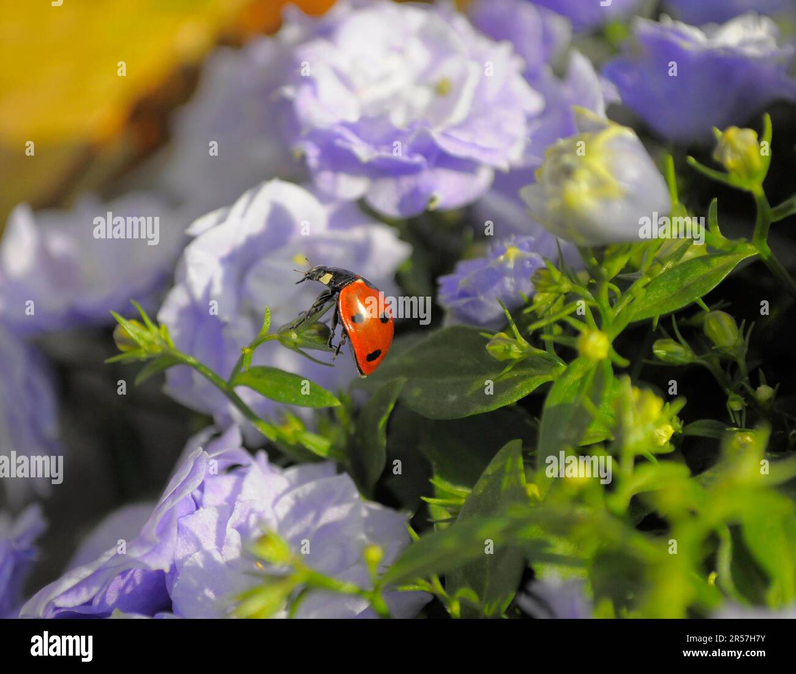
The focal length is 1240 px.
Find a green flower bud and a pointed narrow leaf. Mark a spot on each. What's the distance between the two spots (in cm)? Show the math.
Green flower bud: pixel (741, 154), depth ≈ 7.0 cm
Pointed narrow leaf: pixel (502, 561), depth ≈ 7.3 cm
Gap across the image ≈ 2.7 cm
Depth gap = 7.3 - 7.0 = 0.3 cm
Distance = √(gap across the image² + depth gap²) = √(2.7² + 0.3²) = 2.7 cm
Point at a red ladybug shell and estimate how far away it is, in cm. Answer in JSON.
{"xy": [365, 323], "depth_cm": 7.8}
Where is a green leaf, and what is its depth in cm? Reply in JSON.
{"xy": [461, 375], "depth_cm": 7.7}
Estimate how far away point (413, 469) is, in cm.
8.5
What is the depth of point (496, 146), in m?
0.091
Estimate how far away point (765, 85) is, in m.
0.085
